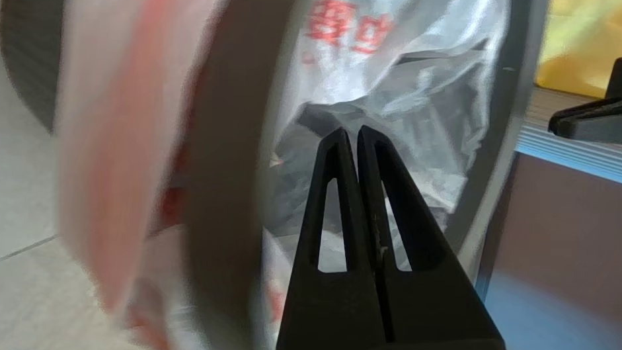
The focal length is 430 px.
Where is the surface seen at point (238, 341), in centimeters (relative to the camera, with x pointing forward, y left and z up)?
(11.2, 1.8, -4.2)

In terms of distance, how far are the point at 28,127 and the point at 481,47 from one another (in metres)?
0.331

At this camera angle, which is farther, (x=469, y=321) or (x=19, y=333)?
(x=19, y=333)

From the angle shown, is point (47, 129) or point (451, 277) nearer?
point (451, 277)

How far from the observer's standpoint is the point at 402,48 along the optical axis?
0.718 feet

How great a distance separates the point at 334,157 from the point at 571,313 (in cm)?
134.2

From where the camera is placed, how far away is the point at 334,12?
0.663 feet

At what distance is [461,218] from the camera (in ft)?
0.959

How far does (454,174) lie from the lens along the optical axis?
0.295m

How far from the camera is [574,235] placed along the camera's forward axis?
3.608ft

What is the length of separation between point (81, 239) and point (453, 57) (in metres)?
0.224

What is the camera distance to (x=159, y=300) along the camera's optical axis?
11.7 centimetres

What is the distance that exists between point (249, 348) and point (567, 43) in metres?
0.773

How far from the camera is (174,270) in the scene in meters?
0.112

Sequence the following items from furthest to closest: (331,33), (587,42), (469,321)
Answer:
1. (587,42)
2. (331,33)
3. (469,321)

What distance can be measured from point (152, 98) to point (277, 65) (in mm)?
32

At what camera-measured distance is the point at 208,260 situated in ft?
0.349

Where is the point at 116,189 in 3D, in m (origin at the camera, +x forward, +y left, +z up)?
(0.114, 0.051, -0.004)

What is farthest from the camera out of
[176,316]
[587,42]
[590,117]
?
[587,42]

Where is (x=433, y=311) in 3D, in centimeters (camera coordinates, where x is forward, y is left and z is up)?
(7.8, -2.2, -2.4)

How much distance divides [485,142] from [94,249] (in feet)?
0.817

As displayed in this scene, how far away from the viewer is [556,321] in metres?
1.230

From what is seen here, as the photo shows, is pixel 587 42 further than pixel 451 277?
Yes
